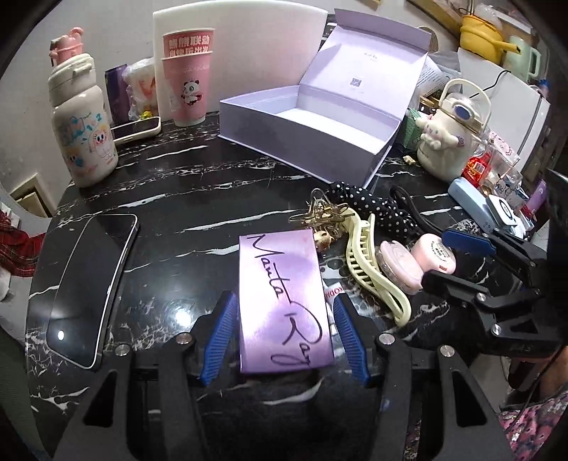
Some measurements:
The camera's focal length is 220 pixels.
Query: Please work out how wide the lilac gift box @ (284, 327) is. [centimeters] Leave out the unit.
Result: 4.7
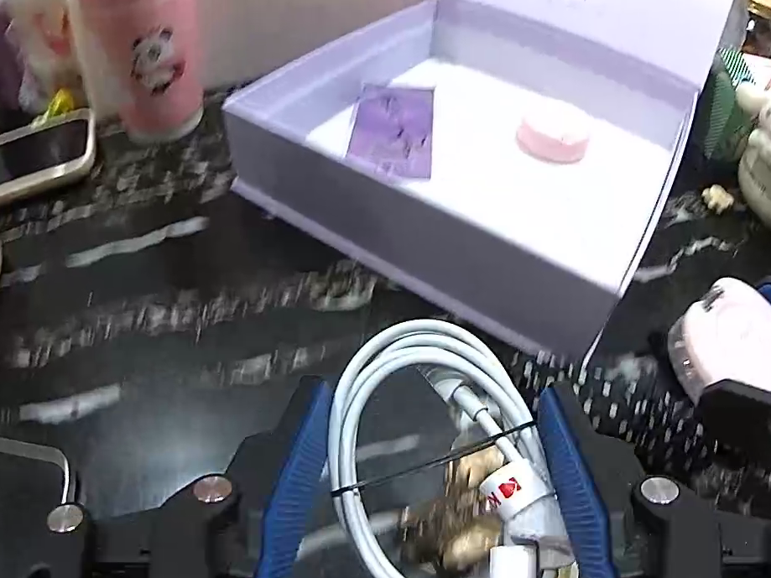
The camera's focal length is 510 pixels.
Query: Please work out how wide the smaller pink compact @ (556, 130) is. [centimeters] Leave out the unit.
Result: 4.6
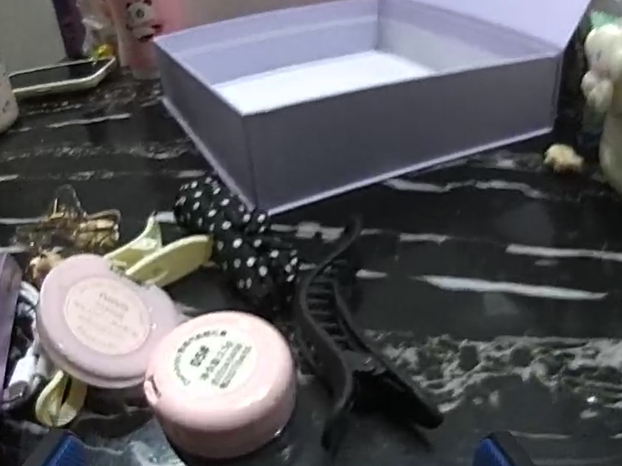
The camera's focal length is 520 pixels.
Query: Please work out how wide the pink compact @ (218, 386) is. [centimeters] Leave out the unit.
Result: 4.8
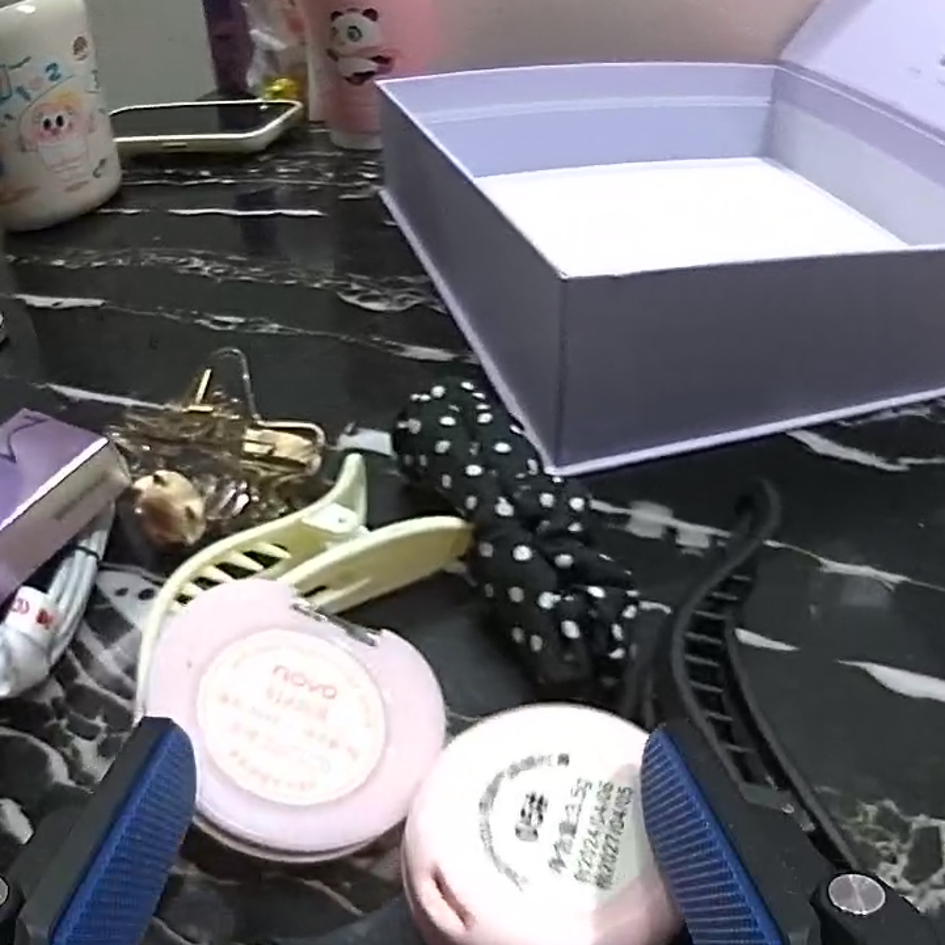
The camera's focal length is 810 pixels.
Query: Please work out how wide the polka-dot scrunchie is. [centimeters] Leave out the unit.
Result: 2.9
